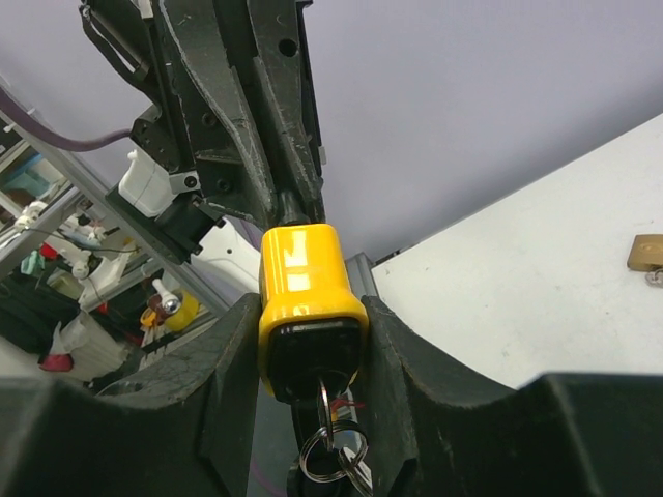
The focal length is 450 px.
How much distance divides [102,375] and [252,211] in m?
2.756

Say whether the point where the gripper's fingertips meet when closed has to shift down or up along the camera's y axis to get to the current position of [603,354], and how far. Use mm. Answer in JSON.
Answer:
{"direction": "down", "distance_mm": 106}

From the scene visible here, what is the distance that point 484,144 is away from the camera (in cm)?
78.6

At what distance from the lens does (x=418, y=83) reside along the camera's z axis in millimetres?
707

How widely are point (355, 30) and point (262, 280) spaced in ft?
2.022

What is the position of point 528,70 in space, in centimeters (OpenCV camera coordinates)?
(31.4, -28.3, 71.9)

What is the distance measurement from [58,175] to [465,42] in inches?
103.87

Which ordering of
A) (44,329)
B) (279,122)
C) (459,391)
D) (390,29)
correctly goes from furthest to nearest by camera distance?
(44,329)
(390,29)
(279,122)
(459,391)

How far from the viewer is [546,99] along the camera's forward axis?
2.467ft

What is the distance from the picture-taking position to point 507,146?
794 mm

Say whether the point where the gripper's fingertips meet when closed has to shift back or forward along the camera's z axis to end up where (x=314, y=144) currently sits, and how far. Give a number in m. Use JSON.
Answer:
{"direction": "forward", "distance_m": 0.071}

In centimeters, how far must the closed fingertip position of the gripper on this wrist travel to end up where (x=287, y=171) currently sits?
4.8

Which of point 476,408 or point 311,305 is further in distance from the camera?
point 311,305

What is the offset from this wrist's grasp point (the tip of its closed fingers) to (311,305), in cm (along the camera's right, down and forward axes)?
(0.2, -0.4, -3.9)

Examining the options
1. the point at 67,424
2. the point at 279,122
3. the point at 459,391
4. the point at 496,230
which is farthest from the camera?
the point at 496,230

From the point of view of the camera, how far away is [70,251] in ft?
4.469

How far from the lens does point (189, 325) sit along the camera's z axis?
1.033 meters

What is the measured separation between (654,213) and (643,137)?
17.8cm

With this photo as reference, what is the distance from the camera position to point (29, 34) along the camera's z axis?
1.927 feet

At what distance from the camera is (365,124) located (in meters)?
0.736

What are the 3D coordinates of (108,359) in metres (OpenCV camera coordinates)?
(-1.232, 0.614, 2.437)

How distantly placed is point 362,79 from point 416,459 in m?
0.690

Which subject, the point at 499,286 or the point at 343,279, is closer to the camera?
the point at 343,279

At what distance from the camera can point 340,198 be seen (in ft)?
2.665

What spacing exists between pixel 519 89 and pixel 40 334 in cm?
245.4

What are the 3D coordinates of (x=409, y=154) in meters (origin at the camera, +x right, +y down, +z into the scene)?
(0.134, -0.161, 0.778)

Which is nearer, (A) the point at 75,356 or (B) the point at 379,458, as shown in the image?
(B) the point at 379,458
